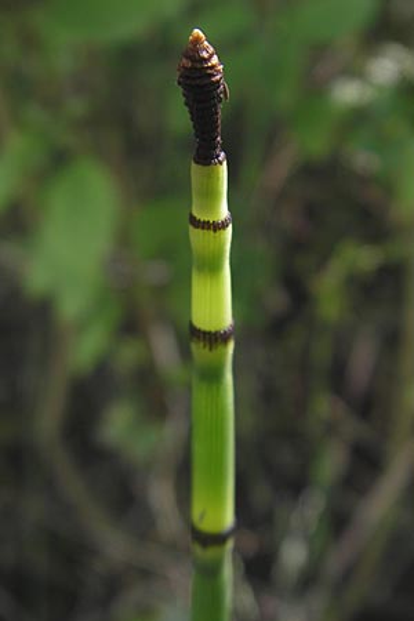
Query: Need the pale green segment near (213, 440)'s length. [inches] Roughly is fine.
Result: 1
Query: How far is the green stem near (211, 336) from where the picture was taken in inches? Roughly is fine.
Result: 7
